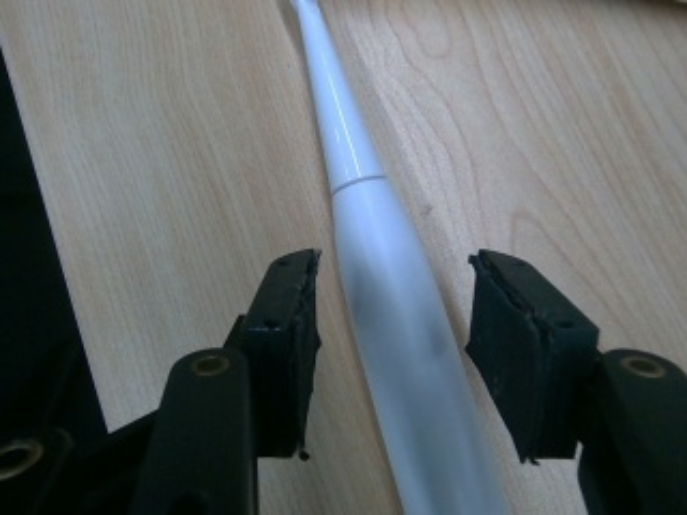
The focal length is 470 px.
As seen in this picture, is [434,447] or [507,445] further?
[507,445]

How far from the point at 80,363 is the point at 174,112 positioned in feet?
0.271

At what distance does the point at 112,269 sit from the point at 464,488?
114mm

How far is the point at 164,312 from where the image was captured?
139 mm

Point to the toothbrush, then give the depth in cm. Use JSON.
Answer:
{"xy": [389, 290], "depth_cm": 10.9}

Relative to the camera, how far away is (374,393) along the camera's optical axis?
0.125 metres

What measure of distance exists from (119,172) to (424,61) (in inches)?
3.93

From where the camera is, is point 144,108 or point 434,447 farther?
point 144,108

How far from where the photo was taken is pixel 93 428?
14.1cm

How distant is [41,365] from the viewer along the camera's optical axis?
146mm

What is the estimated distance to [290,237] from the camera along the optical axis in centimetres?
13.9

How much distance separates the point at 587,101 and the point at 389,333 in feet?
0.315

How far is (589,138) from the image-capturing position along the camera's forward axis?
13.5 centimetres

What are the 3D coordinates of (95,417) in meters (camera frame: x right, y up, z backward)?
(-0.074, -0.048, -0.141)

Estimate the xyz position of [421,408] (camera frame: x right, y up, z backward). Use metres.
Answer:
(0.016, -0.031, -0.095)

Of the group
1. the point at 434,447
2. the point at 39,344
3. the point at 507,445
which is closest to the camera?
the point at 434,447

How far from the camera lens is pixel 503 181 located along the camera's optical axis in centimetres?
13.6

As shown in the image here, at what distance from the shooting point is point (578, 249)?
0.132 metres
